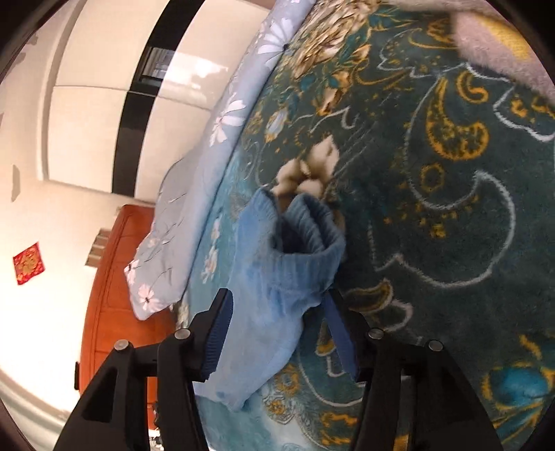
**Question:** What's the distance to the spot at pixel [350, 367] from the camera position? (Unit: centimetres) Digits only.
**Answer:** 6.9

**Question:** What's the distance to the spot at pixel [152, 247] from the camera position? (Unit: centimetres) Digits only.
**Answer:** 102.7

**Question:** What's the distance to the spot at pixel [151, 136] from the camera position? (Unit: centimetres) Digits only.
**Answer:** 144.0

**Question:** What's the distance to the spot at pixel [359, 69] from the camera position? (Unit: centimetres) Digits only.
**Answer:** 14.4

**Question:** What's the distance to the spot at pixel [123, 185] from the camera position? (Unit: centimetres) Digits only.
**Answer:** 166.3

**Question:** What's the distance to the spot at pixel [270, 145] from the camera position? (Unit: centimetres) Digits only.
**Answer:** 30.6

